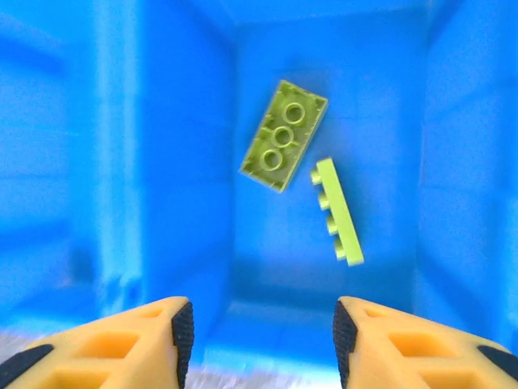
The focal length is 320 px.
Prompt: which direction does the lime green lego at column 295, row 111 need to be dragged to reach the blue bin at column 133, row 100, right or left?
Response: Left.

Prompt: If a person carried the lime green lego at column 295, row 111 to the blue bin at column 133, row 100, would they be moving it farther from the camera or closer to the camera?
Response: Closer.

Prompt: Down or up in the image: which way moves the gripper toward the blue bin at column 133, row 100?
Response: Up.

